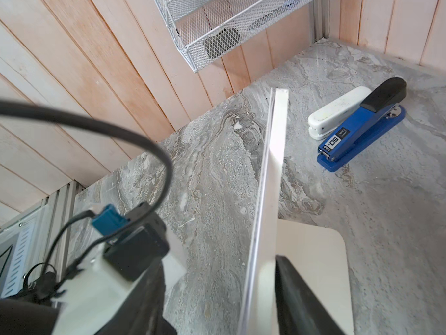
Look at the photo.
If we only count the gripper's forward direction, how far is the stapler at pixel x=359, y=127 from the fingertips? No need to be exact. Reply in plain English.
That'd be 9 inches.
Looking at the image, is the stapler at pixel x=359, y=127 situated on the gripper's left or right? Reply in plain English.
Easy: right.
